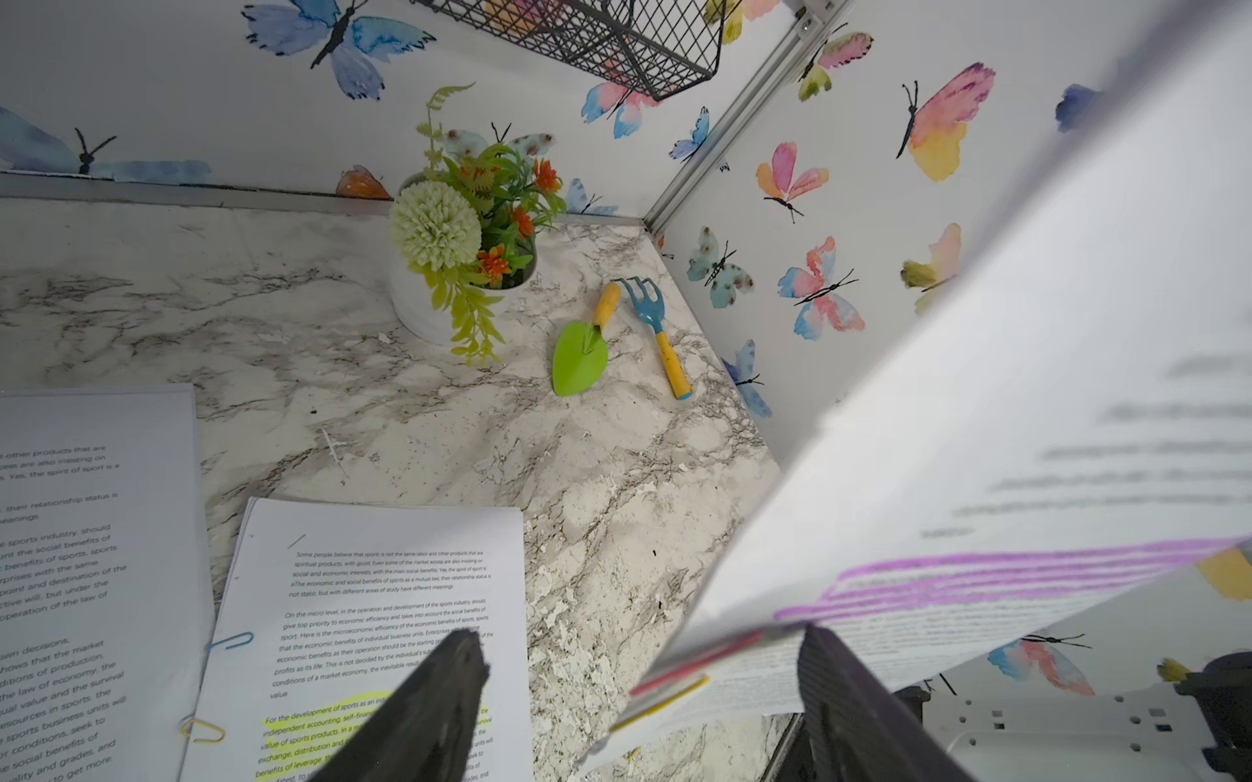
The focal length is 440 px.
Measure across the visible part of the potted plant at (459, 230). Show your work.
Physical size ≈ 18.8 cm
Endpoints: (412, 331), (502, 141)
Size in the image = sqrt((502 - 412)^2 + (331 - 141)^2) = 210 px
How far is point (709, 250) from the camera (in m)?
0.847
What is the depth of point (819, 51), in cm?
66.3
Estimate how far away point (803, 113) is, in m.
0.694
